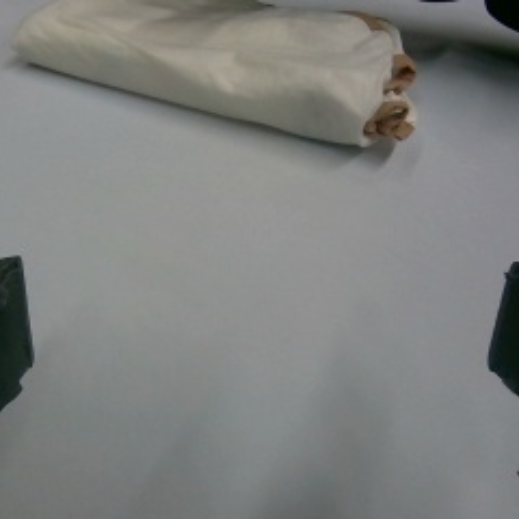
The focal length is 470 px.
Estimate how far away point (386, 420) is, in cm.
14.3
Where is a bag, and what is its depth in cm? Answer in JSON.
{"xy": [223, 65], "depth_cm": 24.2}
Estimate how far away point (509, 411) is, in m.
0.146
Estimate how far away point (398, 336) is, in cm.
16.4
